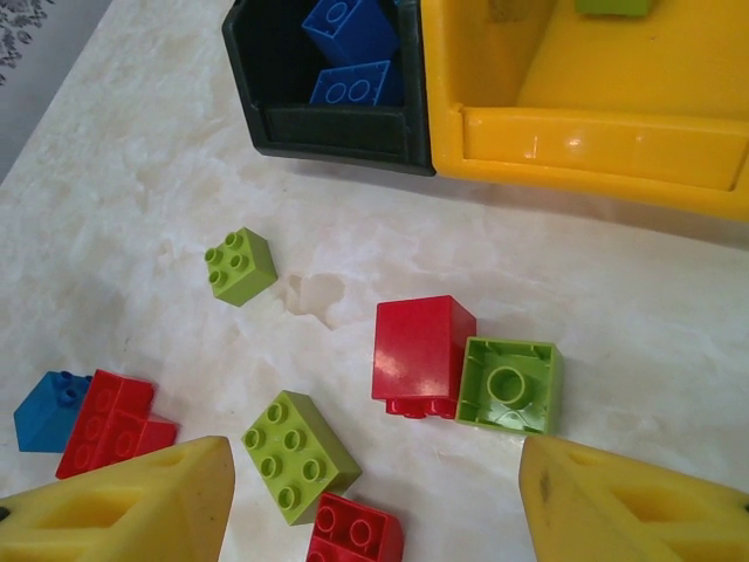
Can the hand, opened 20 millimeters, get around the lime six-stud brick at (299,454)? Format: JSON -> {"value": false}
In this image, which is closer: the upturned lime brick at (509,384) or the lime six-stud brick at (299,454)? Format: JSON -> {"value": "upturned lime brick"}
Estimate how far from the lens the red brick at (421,351) is. Use millimetres. Format: JSON -> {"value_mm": 171}
